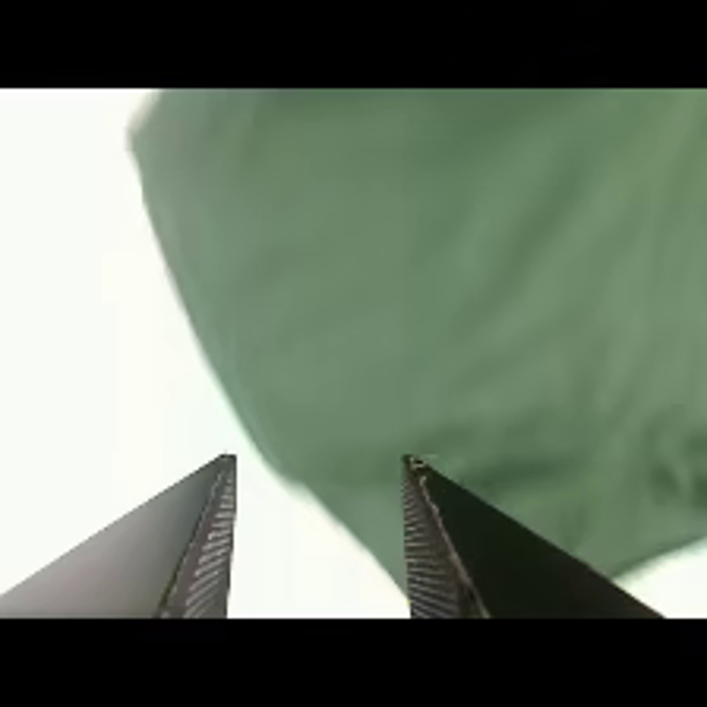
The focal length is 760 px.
Say the depth of pixel 121,130. [m] Answer in JSON. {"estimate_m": 0.210}
What's the distance to pixel 134,304 from the camera position, in m? Answer in JSON. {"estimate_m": 0.242}
Tell me: pixel 102,222 or pixel 29,516, which is nearer the camera? Answer in JSON. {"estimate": "pixel 102,222"}
What's the distance from my viewpoint to pixel 317,475, in m? Answer in JSON. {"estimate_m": 0.311}
Checking: how far is pixel 528,184 from my camera right now, in m? Answer in JSON. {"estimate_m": 0.256}
